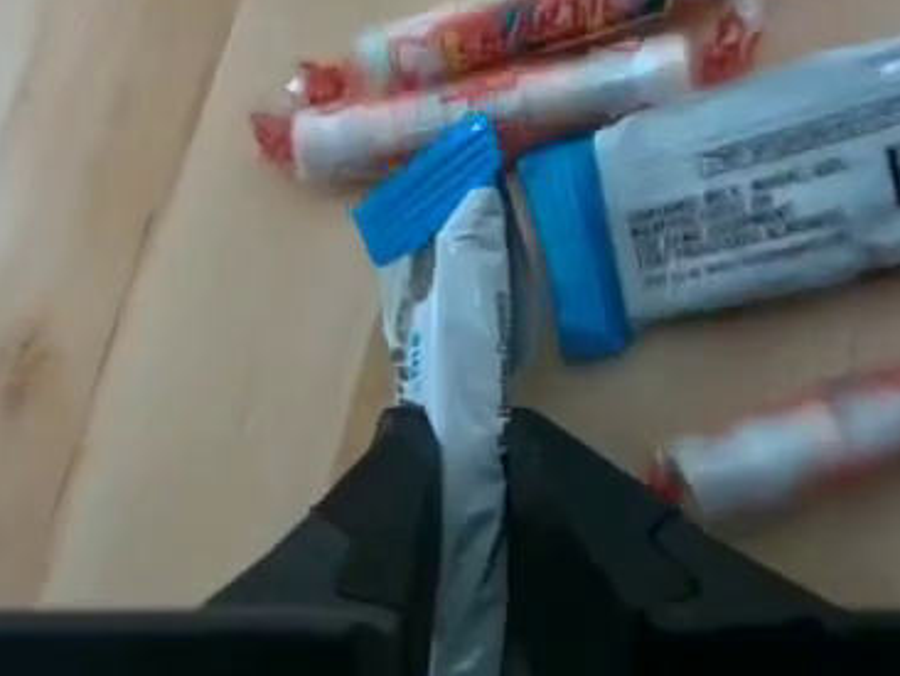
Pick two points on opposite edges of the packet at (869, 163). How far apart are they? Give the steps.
Real size ~ 2.9 cm
Opposite edges: (839, 49), (897, 263)
Apparent size = sqrt((897 - 839)**2 + (263 - 49)**2) = 222 px
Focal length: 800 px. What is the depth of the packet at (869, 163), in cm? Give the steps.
Depth = focal length * real size / apparent size = 800 * 2.9 / 222 = 10.5 cm
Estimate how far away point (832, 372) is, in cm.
10.8
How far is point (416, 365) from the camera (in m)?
0.107
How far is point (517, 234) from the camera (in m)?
0.120
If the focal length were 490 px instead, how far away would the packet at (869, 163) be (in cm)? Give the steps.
Depth = focal length * real size / apparent size = 490 * 2.9 / 222 = 6.4 cm
